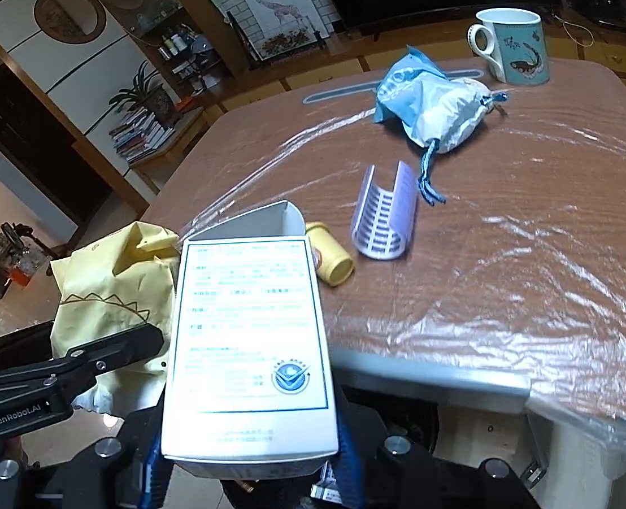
distance from camera to pixel (x=196, y=61): 208.9 centimeters
point-to-point distance pixel (x=154, y=301)–pixel (x=196, y=61): 247.5 centimeters
distance from camera to pixel (x=455, y=231): 22.9 centimeters
depth of pixel (x=260, y=421): 8.6 centimeters
shallower of pixel (x=154, y=301) and pixel (x=34, y=239): Pixel (x=154, y=301)
line length pixel (x=4, y=424) to pixel (x=318, y=348): 13.3 centimeters
pixel (x=318, y=348) camera range: 10.2 centimeters
distance from camera to pixel (x=4, y=424): 8.7 centimeters
